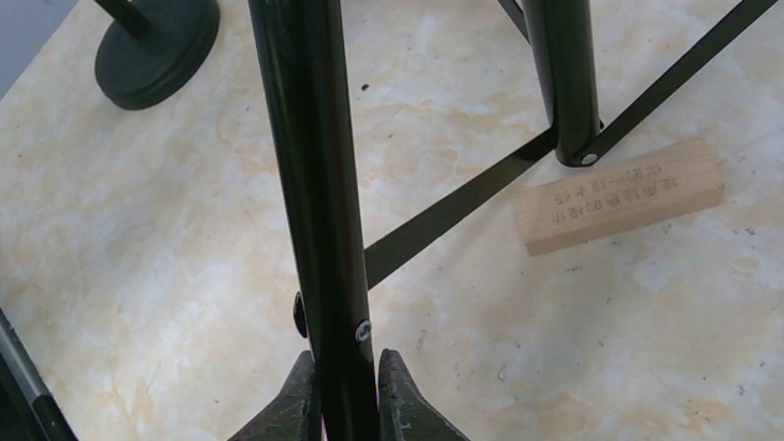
Q1. Camera-to-wooden block at pixel column 660, row 185 range? Reply in plain English.
A1. As far as I can tell, the wooden block at pixel column 660, row 185 is 207 mm from the camera.

Q2. I'm about to grab the wooden block at pixel column 660, row 185. How wide is it? Reply in plain English.
A2. From the image, the width of the wooden block at pixel column 660, row 185 is estimated at 27 mm.

